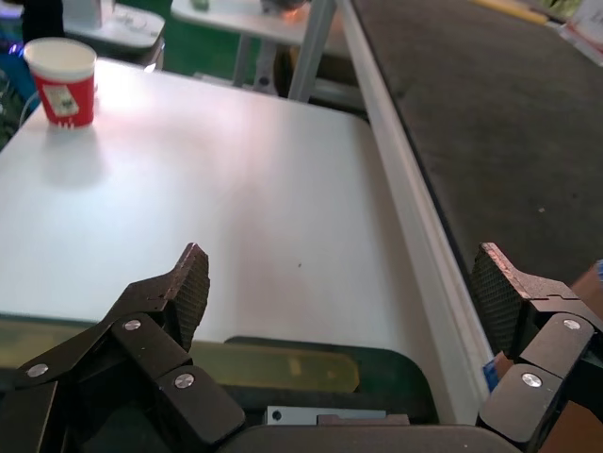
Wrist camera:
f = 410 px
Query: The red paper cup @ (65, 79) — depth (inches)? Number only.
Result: 21.5
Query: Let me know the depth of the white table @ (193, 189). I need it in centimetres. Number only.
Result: 58.5
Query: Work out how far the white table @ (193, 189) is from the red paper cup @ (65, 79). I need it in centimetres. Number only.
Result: 21.9
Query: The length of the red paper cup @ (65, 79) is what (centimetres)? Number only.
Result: 12.3
